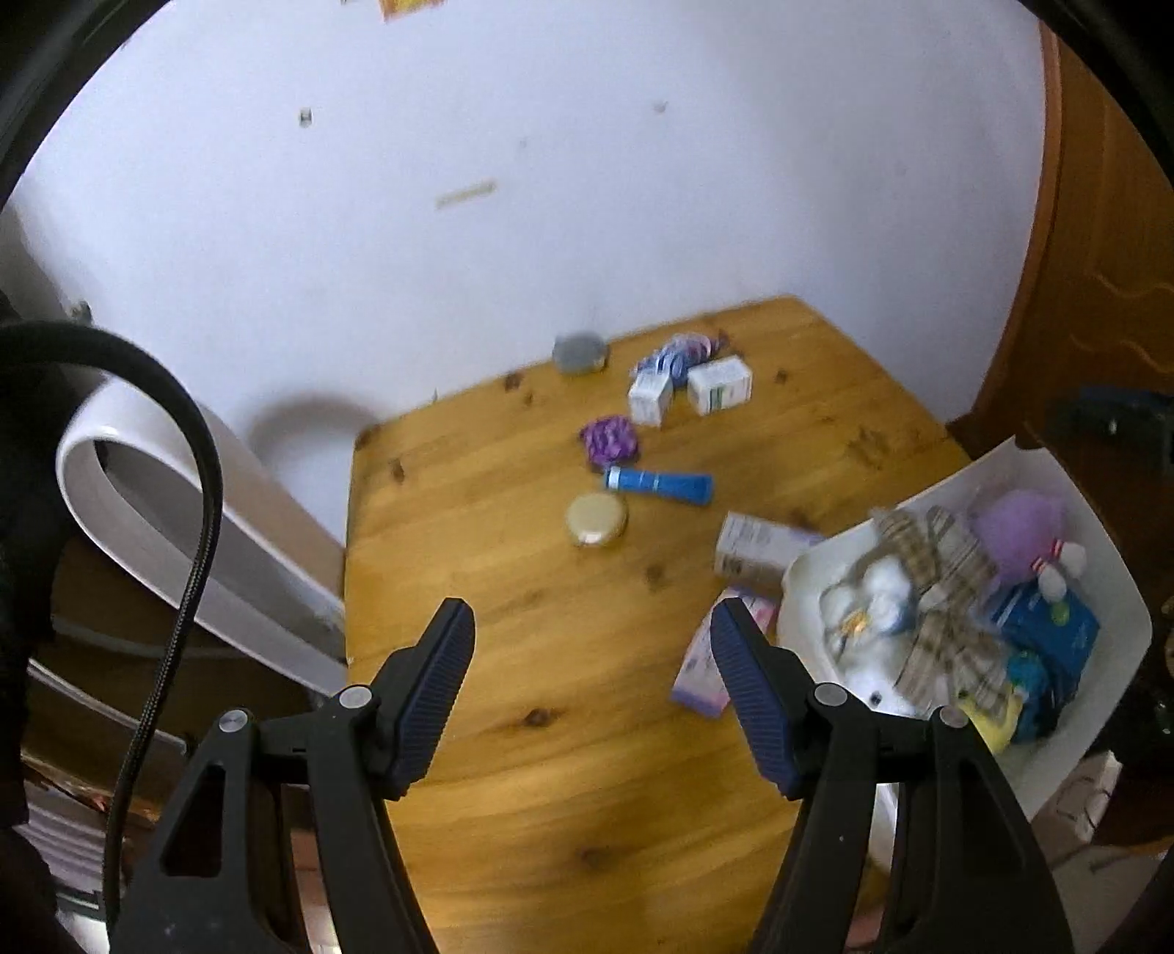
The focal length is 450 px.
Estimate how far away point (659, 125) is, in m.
0.38
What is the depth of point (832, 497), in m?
0.37
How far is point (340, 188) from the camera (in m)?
0.34
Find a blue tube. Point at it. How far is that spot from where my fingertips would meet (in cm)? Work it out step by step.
Where the fingertips would meet: at (590, 610), depth ≈ 13.1 cm
Blue tube: at (690, 488), depth ≈ 39.4 cm
Forward = object depth - fingertip depth = 39.4 - 13.1 = 26.3 cm
Right of the fingertips ≈ 8.8 cm
Down from the fingertips ≈ -3.8 cm
Total distance = sqrt(forward^2 + right^2 + down^2) = sqrt(26.3^2 + 8.8^2 + (-3.8)^2) = 28.0 cm
